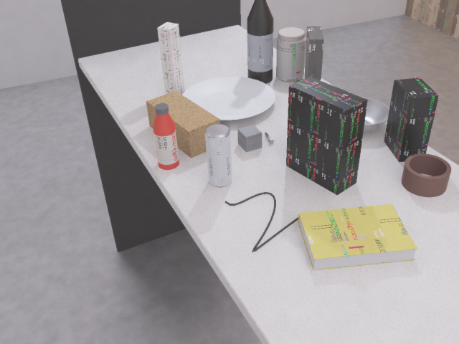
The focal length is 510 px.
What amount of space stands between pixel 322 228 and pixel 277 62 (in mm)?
708

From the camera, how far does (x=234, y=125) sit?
134.3 centimetres

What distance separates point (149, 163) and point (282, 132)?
0.35 m

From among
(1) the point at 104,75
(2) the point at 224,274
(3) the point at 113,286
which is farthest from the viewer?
(3) the point at 113,286

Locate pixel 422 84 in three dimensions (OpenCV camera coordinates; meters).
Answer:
(0.426, -0.193, 1.131)

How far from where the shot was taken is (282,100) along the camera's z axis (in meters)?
1.44

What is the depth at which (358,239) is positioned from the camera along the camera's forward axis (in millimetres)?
936

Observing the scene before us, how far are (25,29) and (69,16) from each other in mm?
2116

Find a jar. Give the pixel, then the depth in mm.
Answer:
[290,54], 1480 mm

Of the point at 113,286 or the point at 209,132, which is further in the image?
the point at 113,286

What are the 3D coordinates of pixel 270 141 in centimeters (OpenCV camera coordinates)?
(9.9, -7.5, 125.5)

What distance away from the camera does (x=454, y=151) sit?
2.82 m

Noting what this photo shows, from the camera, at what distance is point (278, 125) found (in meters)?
1.33

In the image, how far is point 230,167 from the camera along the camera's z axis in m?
1.11

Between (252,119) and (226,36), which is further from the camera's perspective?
(226,36)

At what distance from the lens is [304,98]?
104.3cm

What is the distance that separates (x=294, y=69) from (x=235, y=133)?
1.099 feet

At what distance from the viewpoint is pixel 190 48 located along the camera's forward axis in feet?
5.85
